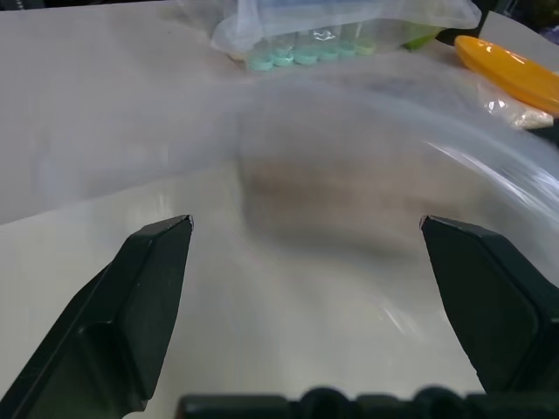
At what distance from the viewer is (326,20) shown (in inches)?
16.73

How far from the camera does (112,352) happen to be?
60 mm

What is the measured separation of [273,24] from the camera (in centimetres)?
38.8

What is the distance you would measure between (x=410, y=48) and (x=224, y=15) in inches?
12.04

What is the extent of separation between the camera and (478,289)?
75 millimetres

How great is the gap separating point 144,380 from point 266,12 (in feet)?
1.314

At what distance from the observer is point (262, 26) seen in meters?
0.378

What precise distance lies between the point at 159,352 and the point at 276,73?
414mm

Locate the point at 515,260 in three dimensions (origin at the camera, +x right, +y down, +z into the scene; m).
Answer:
(0.048, 0.010, 0.069)

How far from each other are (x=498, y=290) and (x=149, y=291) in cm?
7.0

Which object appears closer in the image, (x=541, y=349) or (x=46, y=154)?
(x=541, y=349)

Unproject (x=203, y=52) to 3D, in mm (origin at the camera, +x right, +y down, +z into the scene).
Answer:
(-98, -206, 450)

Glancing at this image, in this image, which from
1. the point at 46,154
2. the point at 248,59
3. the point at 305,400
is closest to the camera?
the point at 305,400

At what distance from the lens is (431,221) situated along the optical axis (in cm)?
9.9

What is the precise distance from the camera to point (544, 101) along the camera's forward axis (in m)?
0.400

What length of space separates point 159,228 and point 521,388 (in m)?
0.083

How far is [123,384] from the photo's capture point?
0.212 ft

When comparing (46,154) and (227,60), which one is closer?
(46,154)

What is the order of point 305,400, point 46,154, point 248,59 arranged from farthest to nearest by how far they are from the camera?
1. point 248,59
2. point 46,154
3. point 305,400

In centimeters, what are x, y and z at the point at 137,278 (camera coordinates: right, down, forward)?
(-2.7, 1.3, 6.4)

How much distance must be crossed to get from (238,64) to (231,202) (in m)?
0.242

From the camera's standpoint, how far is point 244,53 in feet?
1.357
